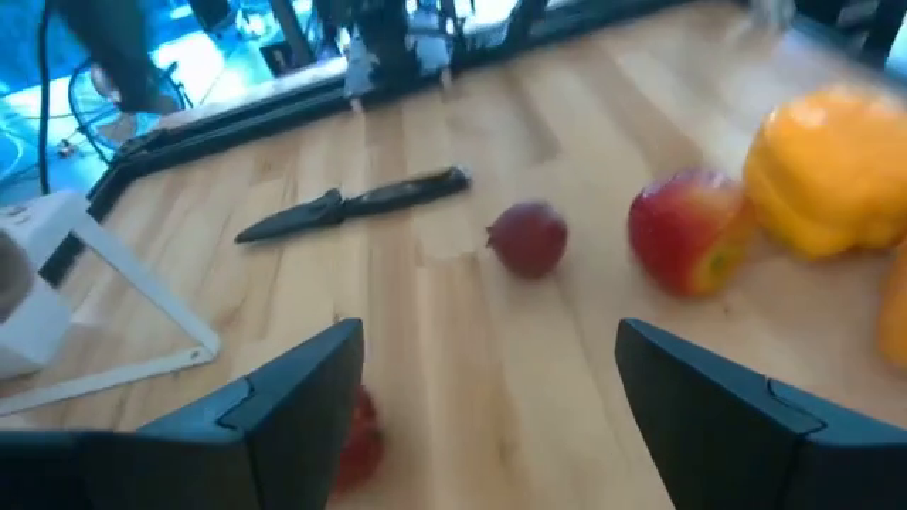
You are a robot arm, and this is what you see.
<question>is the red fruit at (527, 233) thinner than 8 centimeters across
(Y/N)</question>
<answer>Y</answer>
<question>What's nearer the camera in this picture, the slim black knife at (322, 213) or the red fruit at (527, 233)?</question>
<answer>red fruit</answer>
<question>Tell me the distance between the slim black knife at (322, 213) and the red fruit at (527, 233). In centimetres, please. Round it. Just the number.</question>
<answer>19</answer>
